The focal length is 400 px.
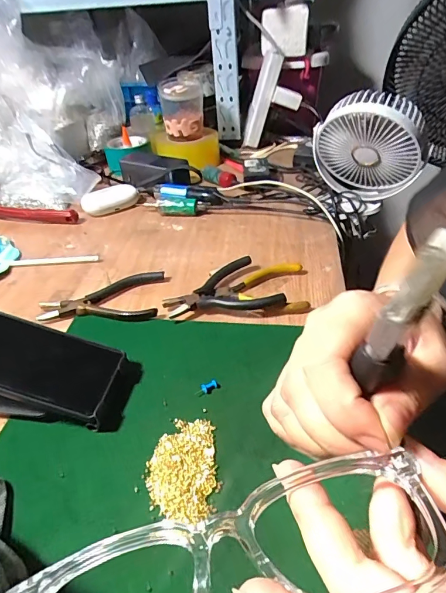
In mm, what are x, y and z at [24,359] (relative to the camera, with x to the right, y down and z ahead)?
(-172, 55, 347)

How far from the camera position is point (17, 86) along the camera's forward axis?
759mm

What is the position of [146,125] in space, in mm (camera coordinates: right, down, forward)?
(-164, -368, 857)

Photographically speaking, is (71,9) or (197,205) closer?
(197,205)

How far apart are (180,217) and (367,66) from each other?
0.816 meters

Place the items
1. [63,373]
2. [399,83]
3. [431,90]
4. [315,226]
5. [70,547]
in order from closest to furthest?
[70,547]
[63,373]
[315,226]
[431,90]
[399,83]

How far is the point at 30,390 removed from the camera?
32.9 centimetres

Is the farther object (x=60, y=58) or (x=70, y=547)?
(x=60, y=58)

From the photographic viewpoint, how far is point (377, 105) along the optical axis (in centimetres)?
50.6

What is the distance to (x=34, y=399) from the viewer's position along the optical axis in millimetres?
327

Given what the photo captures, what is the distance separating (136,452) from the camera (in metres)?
0.321

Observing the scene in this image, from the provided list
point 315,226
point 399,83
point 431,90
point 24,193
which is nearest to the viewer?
point 315,226

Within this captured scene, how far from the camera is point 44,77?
0.816 metres

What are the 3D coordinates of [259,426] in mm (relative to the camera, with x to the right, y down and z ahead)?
(30, 107, 329)

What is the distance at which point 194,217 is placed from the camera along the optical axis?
2.048 ft

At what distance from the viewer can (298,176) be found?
0.721 metres

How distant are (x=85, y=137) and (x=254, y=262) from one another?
558mm

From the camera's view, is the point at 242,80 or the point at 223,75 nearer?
the point at 223,75

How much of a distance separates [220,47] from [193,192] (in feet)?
1.123

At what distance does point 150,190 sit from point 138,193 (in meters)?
0.021

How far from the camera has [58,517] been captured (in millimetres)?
287

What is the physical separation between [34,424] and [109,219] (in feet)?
1.262

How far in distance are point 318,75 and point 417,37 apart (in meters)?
0.204
